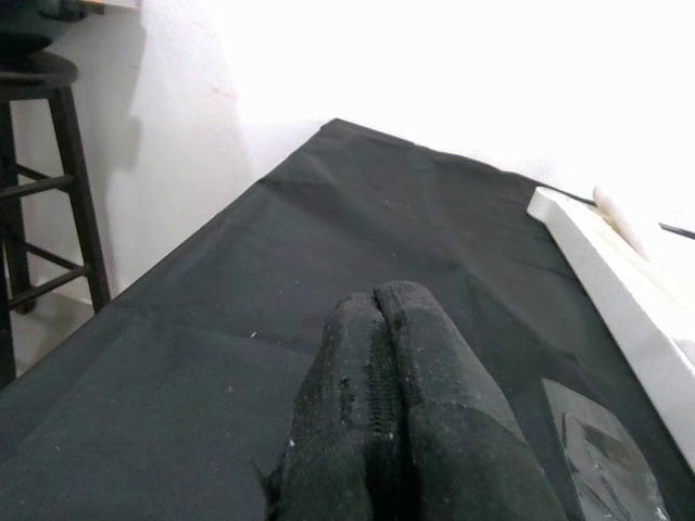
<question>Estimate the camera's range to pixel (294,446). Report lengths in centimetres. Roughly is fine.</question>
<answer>6</answer>
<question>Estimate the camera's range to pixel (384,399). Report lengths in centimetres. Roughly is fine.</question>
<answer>6</answer>
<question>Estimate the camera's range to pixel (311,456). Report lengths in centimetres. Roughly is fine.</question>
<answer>6</answer>
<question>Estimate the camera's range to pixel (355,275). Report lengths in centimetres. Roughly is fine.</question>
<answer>32</answer>
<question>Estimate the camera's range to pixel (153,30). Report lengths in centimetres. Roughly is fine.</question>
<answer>78</answer>
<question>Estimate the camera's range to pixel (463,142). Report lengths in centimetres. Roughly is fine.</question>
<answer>80</answer>
